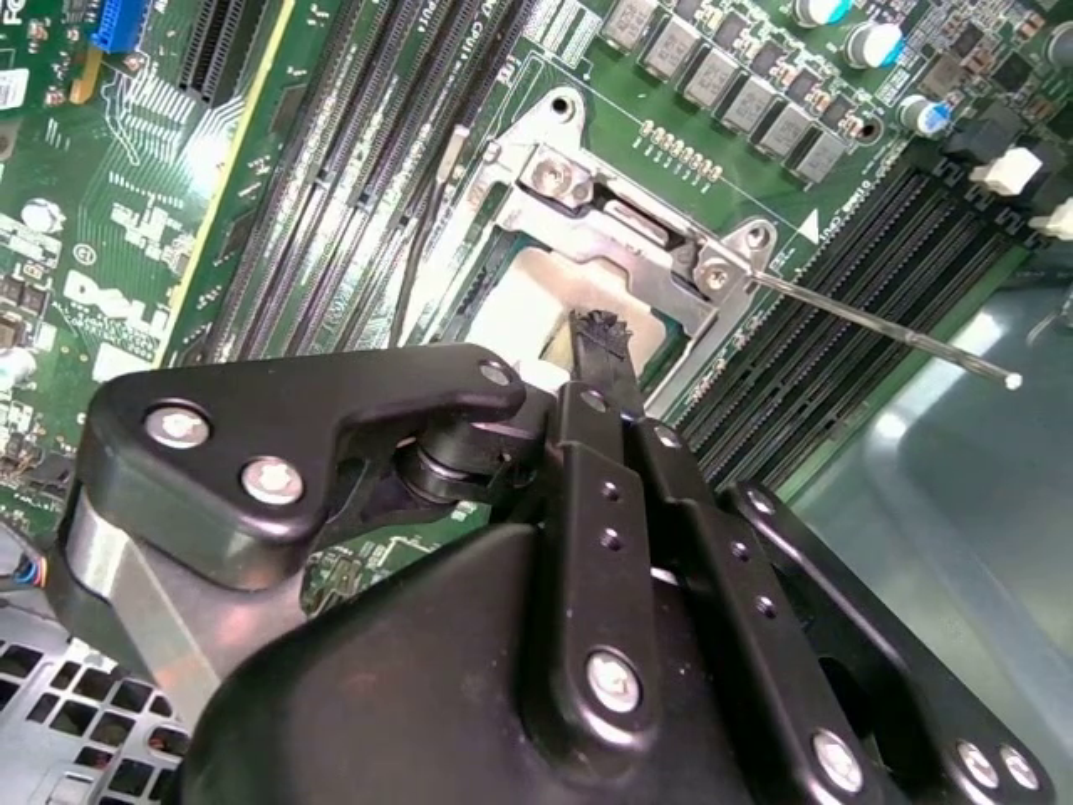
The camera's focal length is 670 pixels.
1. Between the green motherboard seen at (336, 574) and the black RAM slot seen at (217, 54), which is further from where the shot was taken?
I'd go with the green motherboard.
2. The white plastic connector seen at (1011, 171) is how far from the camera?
Around 0.136 m.
